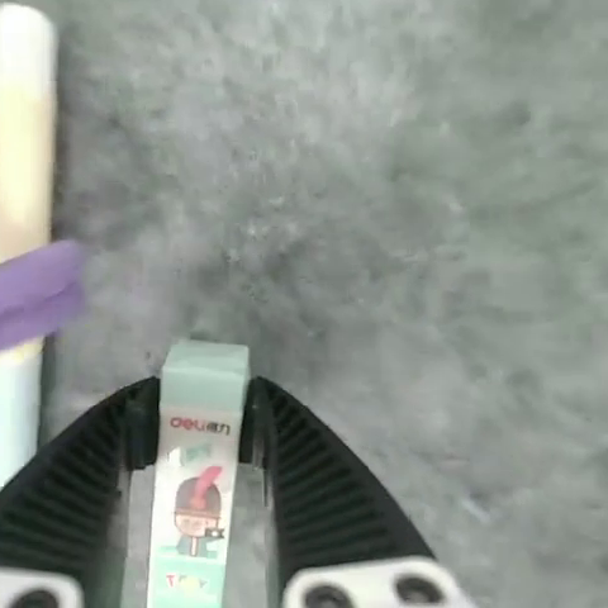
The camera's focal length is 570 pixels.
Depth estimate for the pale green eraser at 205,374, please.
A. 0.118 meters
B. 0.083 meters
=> A
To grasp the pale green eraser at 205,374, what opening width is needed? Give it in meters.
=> 0.018 meters
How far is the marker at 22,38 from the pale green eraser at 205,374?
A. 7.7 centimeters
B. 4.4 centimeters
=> A
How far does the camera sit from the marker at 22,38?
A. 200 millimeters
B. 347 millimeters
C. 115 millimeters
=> C
